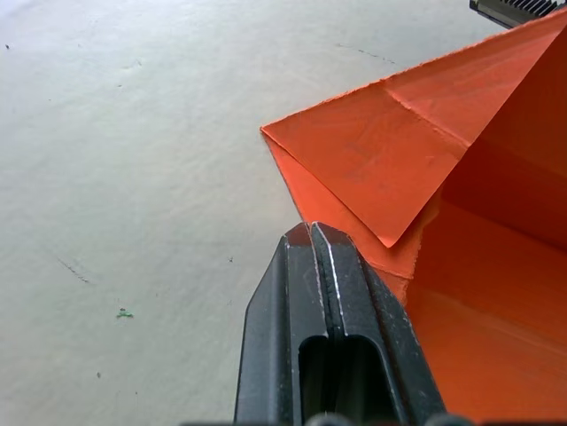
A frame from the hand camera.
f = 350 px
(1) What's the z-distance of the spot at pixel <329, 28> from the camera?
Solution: 17.9 centimetres.
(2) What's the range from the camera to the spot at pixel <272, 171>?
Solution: 13.3 centimetres.
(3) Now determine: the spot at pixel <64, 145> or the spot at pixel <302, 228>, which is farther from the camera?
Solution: The spot at pixel <64, 145>.
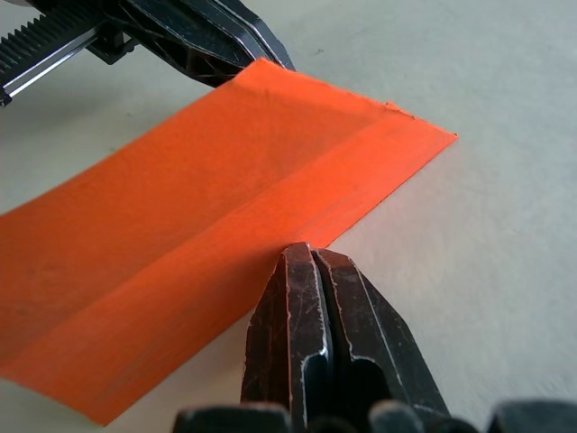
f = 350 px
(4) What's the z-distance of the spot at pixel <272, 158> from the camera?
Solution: 10.1 centimetres.
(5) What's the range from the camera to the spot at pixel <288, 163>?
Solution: 10.2 centimetres.
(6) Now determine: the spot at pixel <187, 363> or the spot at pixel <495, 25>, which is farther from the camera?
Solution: The spot at pixel <495, 25>.
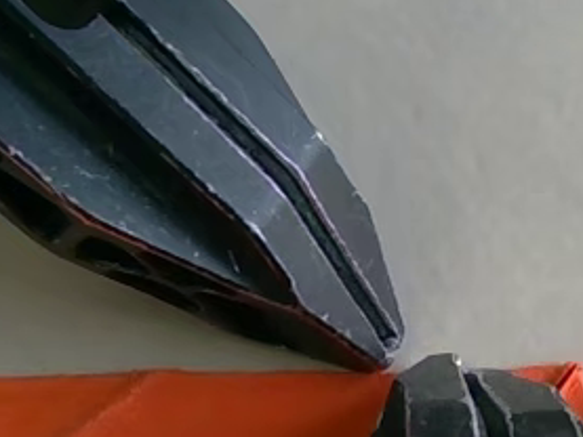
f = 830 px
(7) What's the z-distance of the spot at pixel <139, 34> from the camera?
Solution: 9.5 centimetres.
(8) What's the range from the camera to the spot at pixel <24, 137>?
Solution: 9.0 centimetres.
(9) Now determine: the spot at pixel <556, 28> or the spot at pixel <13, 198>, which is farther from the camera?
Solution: The spot at pixel <556, 28>.
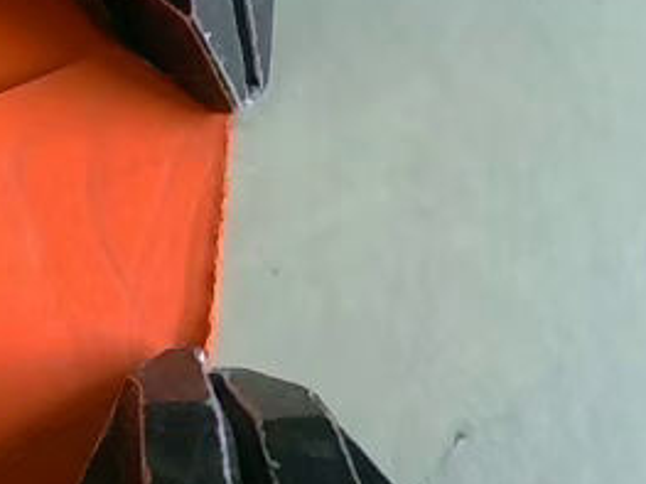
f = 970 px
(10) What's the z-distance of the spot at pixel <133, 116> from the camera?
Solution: 11.8 centimetres.
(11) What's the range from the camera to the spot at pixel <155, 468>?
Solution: 7.1 centimetres.
